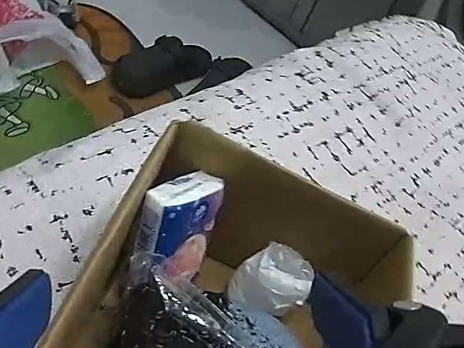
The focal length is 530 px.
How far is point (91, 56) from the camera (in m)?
1.097
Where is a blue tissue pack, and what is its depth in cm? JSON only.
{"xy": [182, 212], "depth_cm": 25.8}
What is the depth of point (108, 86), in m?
1.092
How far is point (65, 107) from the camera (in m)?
1.019
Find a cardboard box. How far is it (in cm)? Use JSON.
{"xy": [260, 205], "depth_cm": 29.7}
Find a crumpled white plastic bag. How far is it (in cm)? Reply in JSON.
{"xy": [271, 280], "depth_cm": 29.1}
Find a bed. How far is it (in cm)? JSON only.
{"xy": [438, 119], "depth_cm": 54.6}
